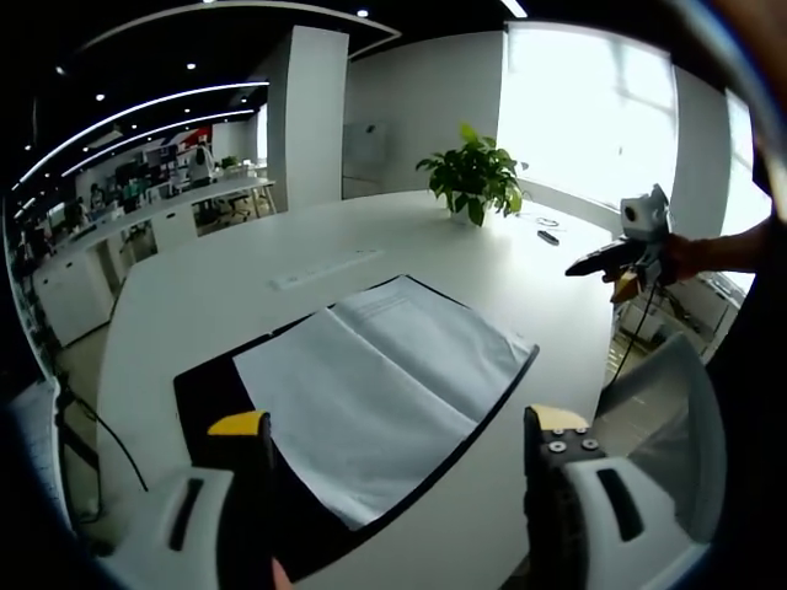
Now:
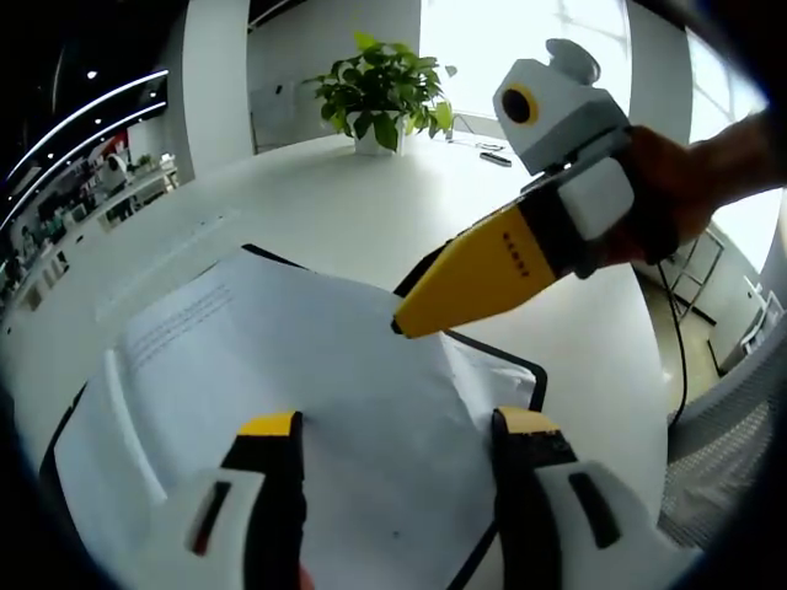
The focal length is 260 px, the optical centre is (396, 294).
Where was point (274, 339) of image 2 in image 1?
[440, 317]
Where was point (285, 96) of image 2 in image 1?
[376, 138]
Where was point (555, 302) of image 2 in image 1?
[553, 326]
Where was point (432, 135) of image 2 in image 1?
[505, 215]
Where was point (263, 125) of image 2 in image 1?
[350, 159]
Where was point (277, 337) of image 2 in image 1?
[441, 316]
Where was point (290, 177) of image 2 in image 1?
[411, 232]
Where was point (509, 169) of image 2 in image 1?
[556, 247]
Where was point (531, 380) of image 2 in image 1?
[534, 346]
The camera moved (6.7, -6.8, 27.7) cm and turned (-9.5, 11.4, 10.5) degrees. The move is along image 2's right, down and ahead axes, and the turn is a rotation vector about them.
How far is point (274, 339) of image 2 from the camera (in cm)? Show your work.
Match in image 1: (440, 317)
Lens distortion: too large to triangulate
Depth ≈ 15.5 cm
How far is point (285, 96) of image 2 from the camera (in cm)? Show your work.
Match in image 1: (376, 138)
Lens distortion: too large to triangulate
Depth ≈ 210.5 cm
